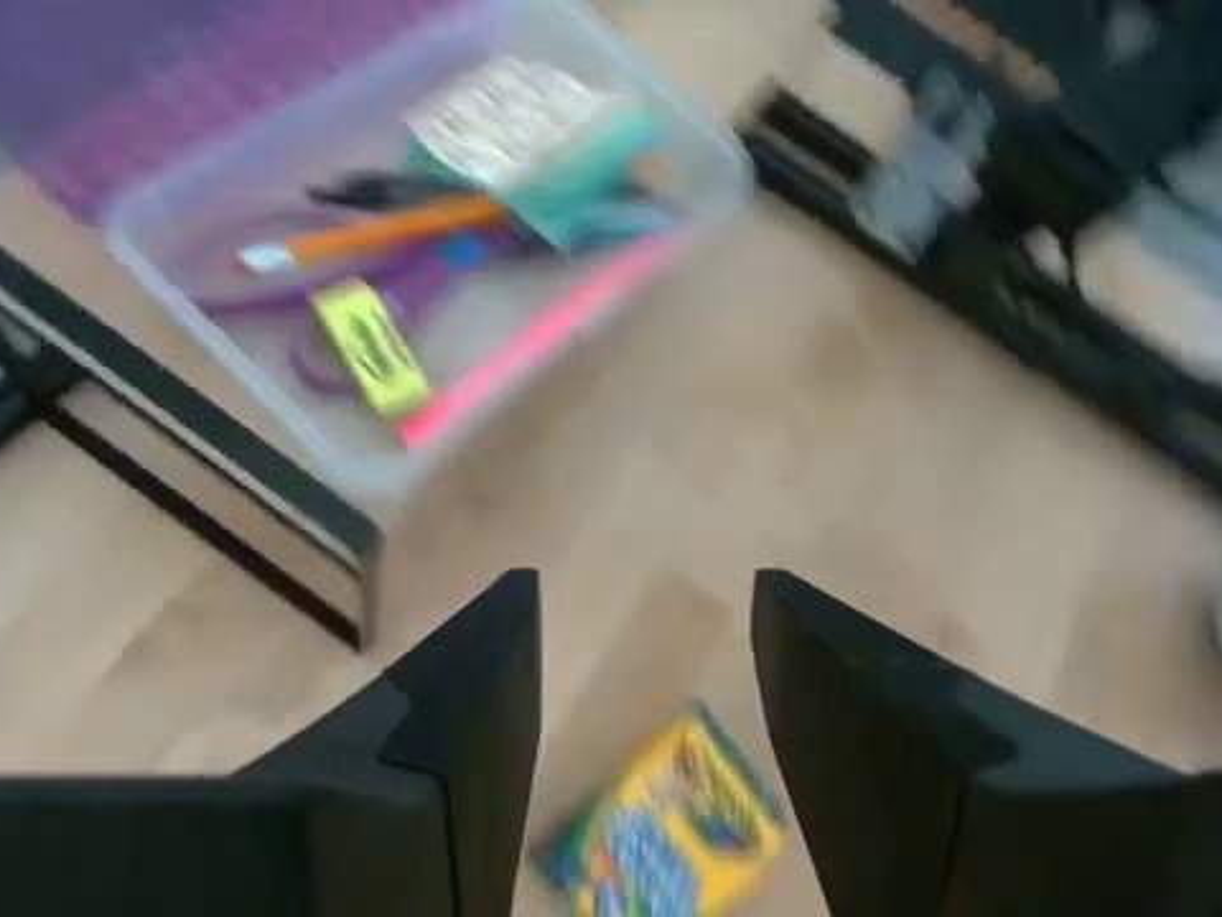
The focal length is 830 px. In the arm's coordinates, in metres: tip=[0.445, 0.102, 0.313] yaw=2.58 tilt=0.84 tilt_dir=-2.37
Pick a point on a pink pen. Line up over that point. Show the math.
Pink pen: at (546, 334)
Spot straight below the gripper: (432, 796)
Error right in the picture ≈ 0.016 m
Error up in the picture ≈ 0.149 m
Picture right, in the arm's axes = (cos(yaw), sin(yaw)) = (cos(2.58), sin(2.58)) = (-0.846, 0.533)
Picture up, in the arm's axes = (-sin(yaw), cos(yaw)) = (-0.533, -0.846)
Move = error right · picture right + error up · picture up = 0.016 · (-0.846, 0.533) + 0.149 · (-0.533, -0.846) = (-0.093, -0.118) m
New position = tip + move = (0.445, 0.102) + (-0.093, -0.118) = (0.352, -0.016) m
Length of the move = √((-0.093)² + (-0.118)²) = 0.150 m
Lined up to begin with (within 0.02 m)? 0.150 ≥ 0.02, so no
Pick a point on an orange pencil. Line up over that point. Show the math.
Orange pencil: at (464, 212)
Spot straight below the gripper: (432, 796)
Error right in the picture ≈ -0.018 m (as if seen from straight overhead; perspective puts the point's pixel right of the landing spot)
Error up in the picture ≈ 0.193 m
Picture right, in the arm's axes = (cos(yaw), sin(yaw)) = (cos(2.58), sin(2.58)) = (-0.846, 0.533)
Picture up, in the arm's axes = (-sin(yaw), cos(yaw)) = (-0.533, -0.846)
Move = error right · picture right + error up · picture up = -0.018 · (-0.846, 0.533) + 0.193 · (-0.533, -0.846) = (-0.088, -0.173) m
New position = tip + move = (0.445, 0.102) + (-0.088, -0.173) = (0.357, -0.071) m
Length of the move = √((-0.088)² + (-0.173)²) = 0.194 m
Lined up to begin with (within 0.02 m)? 0.194 ≥ 0.02, so no
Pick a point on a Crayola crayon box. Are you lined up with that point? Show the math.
Crayola crayon box: at (663, 852)
Spot straight below the gripper: (432, 796)
Error right in the picture ≈ 0.103 m
Error up in the picture ≈ -0.024 m
Picture right, in the arm's axes = (cos(yaw), sin(yaw)) = (cos(2.58), sin(2.58)) = (-0.846, 0.533)
Picture up, in the arm's axes = (-sin(yaw), cos(yaw)) = (-0.533, -0.846)
Move = error right · picture right + error up · picture up = 0.103 · (-0.846, 0.533) + (-0.024) · (-0.533, -0.846) = (-0.074, 0.075) m
New position = tip + move = (0.445, 0.102) + (-0.074, 0.075) = (0.371, 0.177) m
Length of the move = √((-0.074)² + 0.075²) = 0.105 m
Lined up (within 0.02 m)? 0.105 ≥ 0.02, so no
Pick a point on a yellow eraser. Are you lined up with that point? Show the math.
Yellow eraser: at (352, 314)
Spot straight below the gripper: (432, 796)
Error right in the picture ≈ -0.053 m
Error up in the picture ≈ 0.141 m
Picture right, in the arm's axes = (cos(yaw), sin(yaw)) = (cos(2.58), sin(2.58)) = (-0.846, 0.533)
Picture up, in the arm's axes = (-sin(yaw), cos(yaw)) = (-0.533, -0.846)
Move = error right · picture right + error up · picture up = -0.053 · (-0.846, 0.533) + 0.141 · (-0.533, -0.846) = (-0.030, -0.148) m
New position = tip + move = (0.445, 0.102) + (-0.030, -0.148) = (0.415, -0.046) m
Length of the move = √((-0.030)² + (-0.148)²) = 0.151 m
Lined up (within 0.02 m)? 0.151 ≥ 0.02, so no
